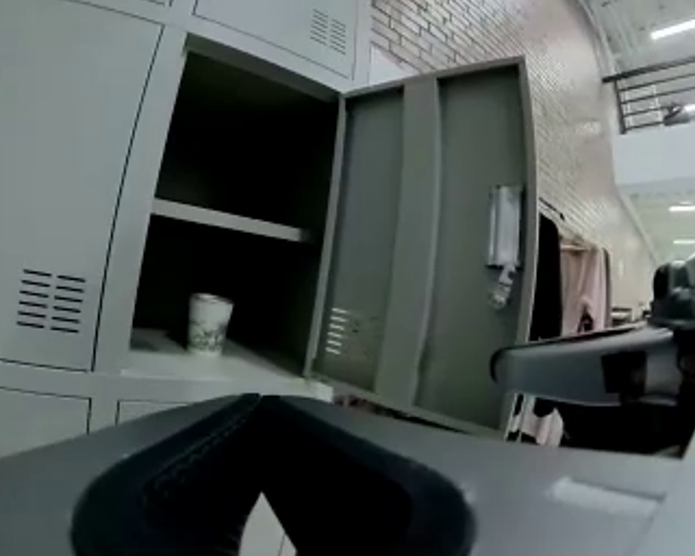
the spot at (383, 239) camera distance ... 42.1 cm
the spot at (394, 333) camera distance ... 39.6 cm
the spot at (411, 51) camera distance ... 115.7 cm
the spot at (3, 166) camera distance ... 19.0 cm
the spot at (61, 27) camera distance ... 19.9 cm
